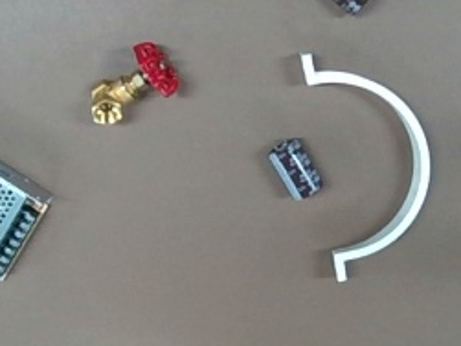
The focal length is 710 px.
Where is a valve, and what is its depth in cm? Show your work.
Pixel: (112, 94)
Edge pixels: (93, 101), (168, 63)
Size in the image = √((168 - 93)² + (101 - 63)²) = 84 px
Real size ≈ 7.2 cm
Depth = focal length × real size / size in the image = 710 × 7.2 / 84 = 60.9 cm
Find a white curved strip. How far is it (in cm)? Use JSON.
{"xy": [417, 190], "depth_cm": 60.1}
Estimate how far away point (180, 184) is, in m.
0.634
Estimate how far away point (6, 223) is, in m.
0.622
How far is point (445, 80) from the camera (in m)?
0.605
